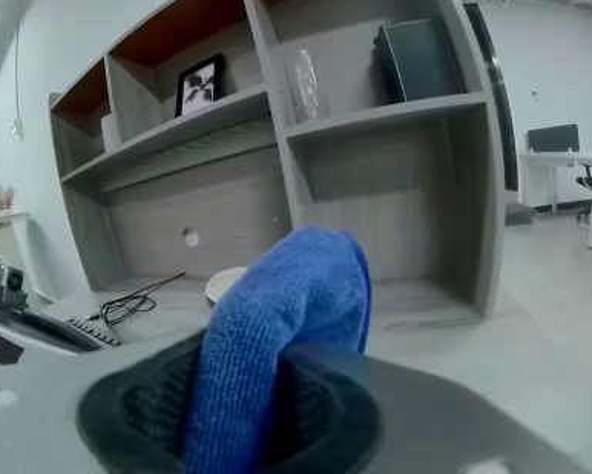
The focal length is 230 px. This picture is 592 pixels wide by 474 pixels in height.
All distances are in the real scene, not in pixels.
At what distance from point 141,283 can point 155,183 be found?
0.291 metres

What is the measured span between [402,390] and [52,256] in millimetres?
1643

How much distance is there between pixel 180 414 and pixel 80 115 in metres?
0.824

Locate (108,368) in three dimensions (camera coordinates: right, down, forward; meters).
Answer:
(-0.054, 0.043, 0.051)

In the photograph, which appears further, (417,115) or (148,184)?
(148,184)

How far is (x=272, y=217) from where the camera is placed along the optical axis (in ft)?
1.512

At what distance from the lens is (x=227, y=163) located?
1.451 ft

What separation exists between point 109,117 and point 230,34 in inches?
12.52

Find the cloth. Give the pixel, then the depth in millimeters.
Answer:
[263,364], 73 millimeters

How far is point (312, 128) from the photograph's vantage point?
0.871 feet

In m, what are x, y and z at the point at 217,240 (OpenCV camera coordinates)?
(-0.179, 0.009, 0.508)

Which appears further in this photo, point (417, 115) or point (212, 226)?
point (212, 226)

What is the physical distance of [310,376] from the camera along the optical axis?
74 mm

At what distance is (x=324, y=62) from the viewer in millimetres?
348

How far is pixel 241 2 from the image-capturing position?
0.930ft

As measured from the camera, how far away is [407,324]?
31.8 cm

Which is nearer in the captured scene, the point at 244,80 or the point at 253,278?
the point at 253,278

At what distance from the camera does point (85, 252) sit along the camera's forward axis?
1.582 ft
